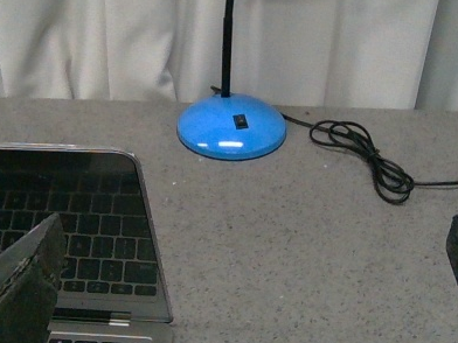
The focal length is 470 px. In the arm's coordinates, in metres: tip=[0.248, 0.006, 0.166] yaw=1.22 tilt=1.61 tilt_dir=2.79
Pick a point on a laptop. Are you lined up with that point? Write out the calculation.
Laptop: at (116, 335)
Spot straight below the gripper: below the picture
Offset right in the picture ~ -0.083 m
Offset up in the picture ~ 0.156 m
Picture right, in the arm's axes = (cos(yaw), sin(yaw)) = (cos(1.22), sin(1.22)) = (0.344, 0.939)
Picture up, in the arm's axes = (-sin(yaw), cos(yaw)) = (-0.939, 0.344)
Move = offset right * picture right + offset up * picture up = -0.083 * (0.344, 0.939) + 0.156 * (-0.939, 0.344) = (-0.175, -0.024) m
Goal = tip + move = (0.248, 0.006) + (-0.175, -0.024) = (0.073, -0.018) m
Distance to move = sqrt((-0.175)**2 + (-0.024)**2) = 0.177 m
Lined up (within 0.02 m)? 0.177 >= 0.02, so no
